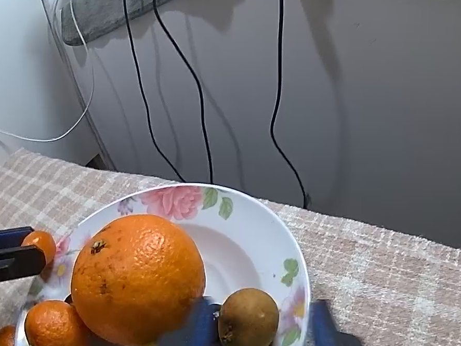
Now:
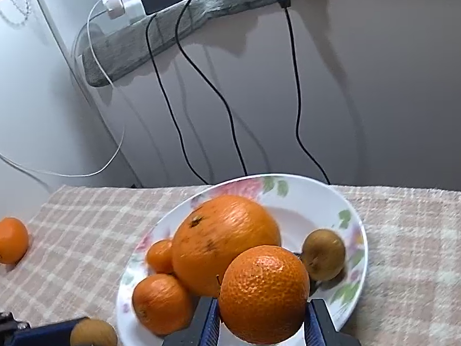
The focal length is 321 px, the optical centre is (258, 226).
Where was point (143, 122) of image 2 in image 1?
[114, 90]
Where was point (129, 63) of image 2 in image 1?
[106, 24]
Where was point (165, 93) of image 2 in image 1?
[137, 61]
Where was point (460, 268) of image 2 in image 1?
out of view
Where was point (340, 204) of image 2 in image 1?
[288, 248]
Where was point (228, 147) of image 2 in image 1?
[196, 132]
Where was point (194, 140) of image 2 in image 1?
[163, 117]
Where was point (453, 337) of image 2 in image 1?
out of view
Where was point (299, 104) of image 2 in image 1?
[281, 96]
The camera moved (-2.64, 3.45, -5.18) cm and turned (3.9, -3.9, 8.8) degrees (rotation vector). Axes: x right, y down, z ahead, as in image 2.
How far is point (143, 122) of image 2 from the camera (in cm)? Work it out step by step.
In image 1: (114, 90)
Lens distortion: too large to triangulate
Depth ≈ 55.5 cm
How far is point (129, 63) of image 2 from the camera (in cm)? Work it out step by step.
In image 1: (106, 24)
Lens distortion: too large to triangulate
Depth ≈ 45.2 cm
